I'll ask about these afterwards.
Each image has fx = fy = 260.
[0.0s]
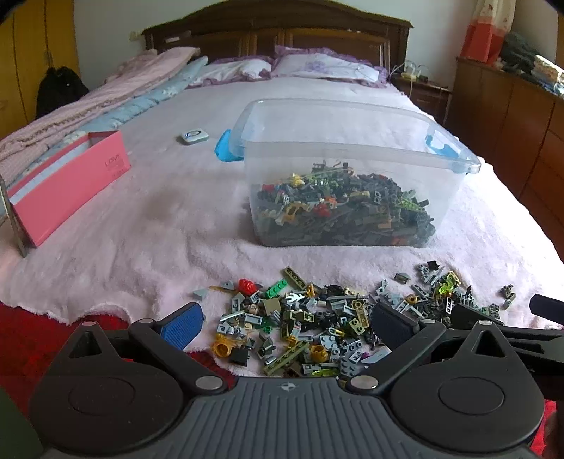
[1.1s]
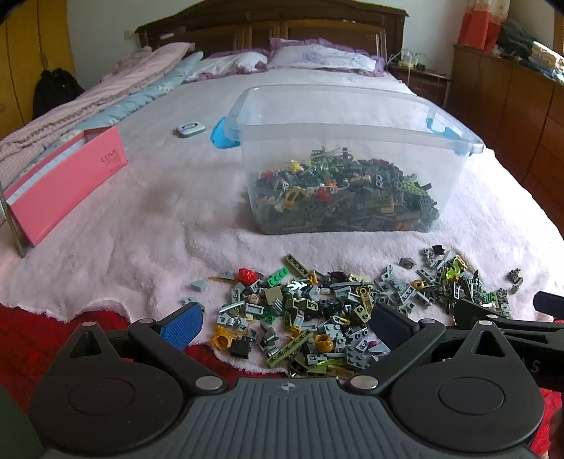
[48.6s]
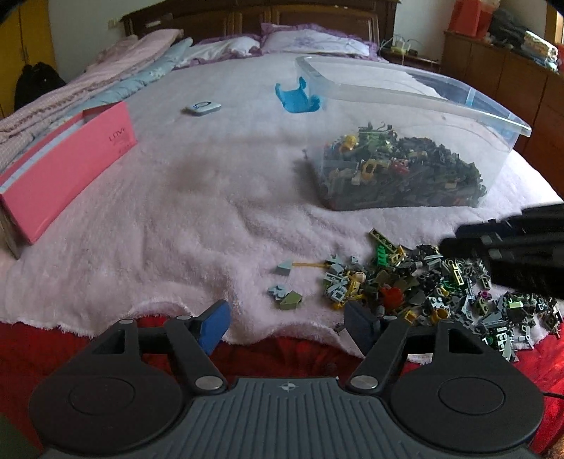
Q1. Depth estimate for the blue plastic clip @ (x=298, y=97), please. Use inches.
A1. Approximately 9.3 inches

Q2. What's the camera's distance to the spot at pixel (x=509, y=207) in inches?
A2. Approximately 11.9 inches

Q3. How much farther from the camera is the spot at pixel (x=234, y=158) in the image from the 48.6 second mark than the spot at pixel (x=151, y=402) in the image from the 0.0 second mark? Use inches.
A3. 12.4 inches

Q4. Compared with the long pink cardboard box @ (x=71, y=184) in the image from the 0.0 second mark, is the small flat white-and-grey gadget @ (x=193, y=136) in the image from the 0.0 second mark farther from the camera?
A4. Yes

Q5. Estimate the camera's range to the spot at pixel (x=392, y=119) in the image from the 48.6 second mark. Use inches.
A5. Approximately 8.1 inches

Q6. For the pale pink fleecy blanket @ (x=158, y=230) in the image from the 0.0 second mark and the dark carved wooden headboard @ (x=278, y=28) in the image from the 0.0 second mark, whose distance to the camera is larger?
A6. The dark carved wooden headboard

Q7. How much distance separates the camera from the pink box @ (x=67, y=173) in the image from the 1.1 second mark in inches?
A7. Approximately 13.8 inches

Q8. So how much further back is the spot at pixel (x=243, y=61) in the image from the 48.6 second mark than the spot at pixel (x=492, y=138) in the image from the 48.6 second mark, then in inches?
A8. Approximately 34.2 inches

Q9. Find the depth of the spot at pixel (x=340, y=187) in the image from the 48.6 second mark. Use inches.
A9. Approximately 10.5 inches

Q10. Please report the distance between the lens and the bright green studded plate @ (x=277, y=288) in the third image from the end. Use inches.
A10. Approximately 10.7 inches

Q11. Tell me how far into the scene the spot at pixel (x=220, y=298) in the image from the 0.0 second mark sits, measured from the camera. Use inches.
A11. Approximately 10.6 inches

